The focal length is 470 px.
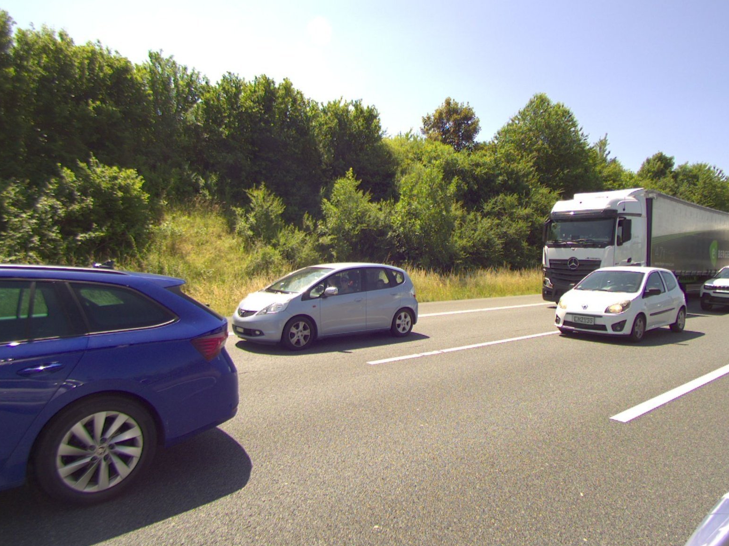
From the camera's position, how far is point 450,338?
9.31 meters

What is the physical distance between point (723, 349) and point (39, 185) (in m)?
22.1

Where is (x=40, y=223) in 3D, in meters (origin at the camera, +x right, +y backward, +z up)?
(-10.74, -15.43, 1.58)

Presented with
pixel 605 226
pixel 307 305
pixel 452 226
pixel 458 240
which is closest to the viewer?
pixel 307 305

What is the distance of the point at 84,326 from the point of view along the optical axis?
118 inches

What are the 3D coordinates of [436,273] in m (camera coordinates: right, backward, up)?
(3.72, -24.12, -0.05)

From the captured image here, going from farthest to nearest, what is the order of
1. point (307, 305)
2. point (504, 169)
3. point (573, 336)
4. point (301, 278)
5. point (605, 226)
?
point (504, 169) > point (605, 226) > point (573, 336) > point (301, 278) > point (307, 305)

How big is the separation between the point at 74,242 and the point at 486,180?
25.4 m

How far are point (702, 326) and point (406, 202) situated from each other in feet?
47.7

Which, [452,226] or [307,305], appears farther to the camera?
[452,226]

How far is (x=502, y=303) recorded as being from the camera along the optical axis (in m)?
16.7

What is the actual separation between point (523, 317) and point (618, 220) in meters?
4.76

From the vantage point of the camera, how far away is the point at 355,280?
10502 millimetres

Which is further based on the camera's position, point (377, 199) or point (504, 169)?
point (504, 169)

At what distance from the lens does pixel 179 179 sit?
22.4 meters

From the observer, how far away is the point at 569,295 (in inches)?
395

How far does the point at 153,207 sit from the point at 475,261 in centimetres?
1681

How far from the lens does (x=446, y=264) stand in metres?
25.5

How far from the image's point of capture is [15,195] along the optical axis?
55.5ft

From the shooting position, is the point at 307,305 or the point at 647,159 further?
the point at 647,159

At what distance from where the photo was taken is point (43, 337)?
2.85 metres

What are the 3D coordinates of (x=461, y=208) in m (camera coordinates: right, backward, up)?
(5.71, -27.44, 3.65)

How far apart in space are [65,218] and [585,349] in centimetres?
1649
